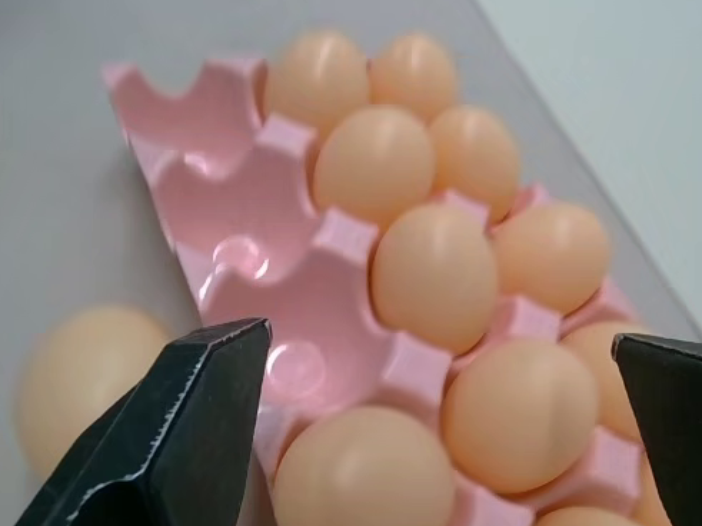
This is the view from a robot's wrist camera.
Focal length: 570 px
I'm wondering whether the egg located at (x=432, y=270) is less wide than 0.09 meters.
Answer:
Yes
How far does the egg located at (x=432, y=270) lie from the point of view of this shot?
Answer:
160 millimeters
